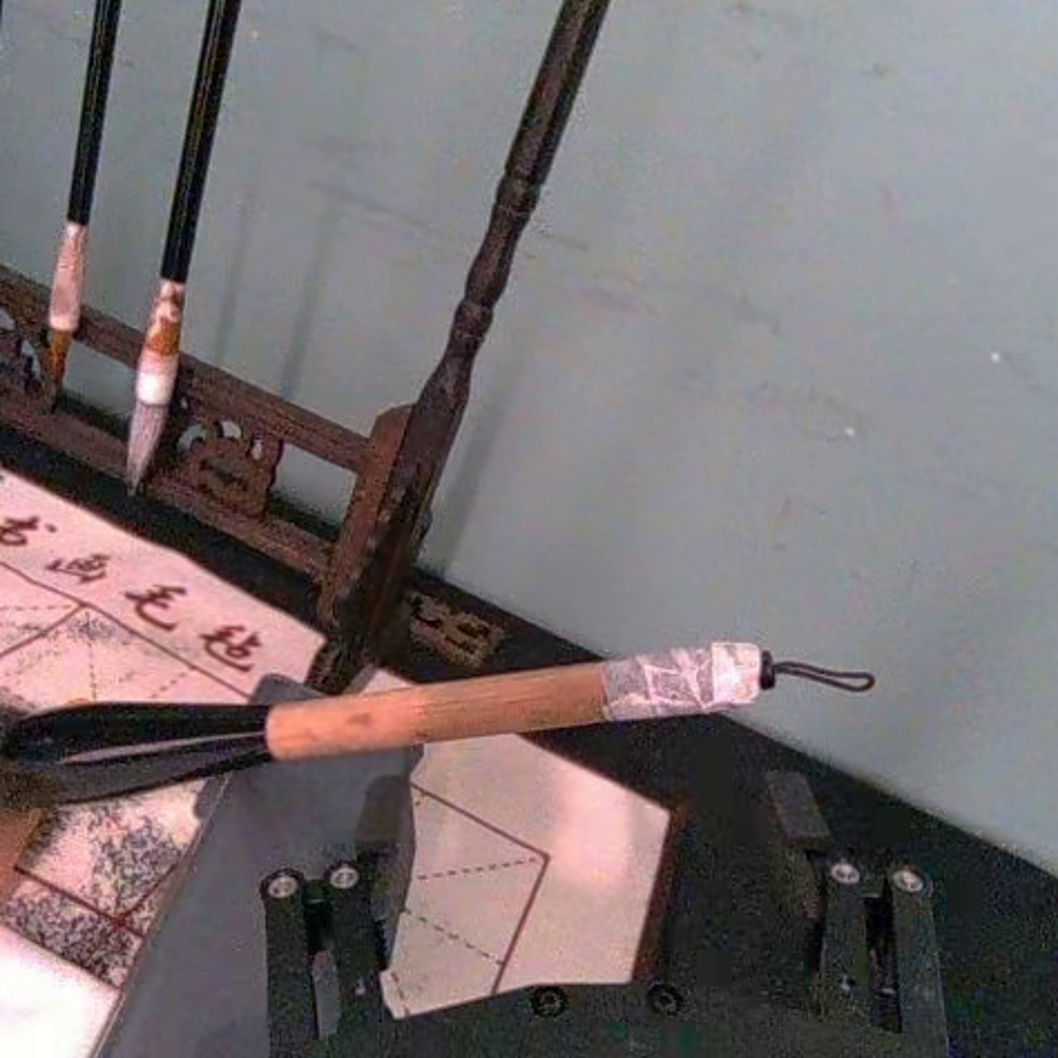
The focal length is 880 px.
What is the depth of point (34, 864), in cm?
24.5
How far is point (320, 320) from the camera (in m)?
0.438
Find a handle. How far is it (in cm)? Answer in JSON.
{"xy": [719, 677], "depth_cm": 18.2}
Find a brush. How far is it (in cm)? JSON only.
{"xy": [159, 360], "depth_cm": 30.3}
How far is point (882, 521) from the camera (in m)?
0.396
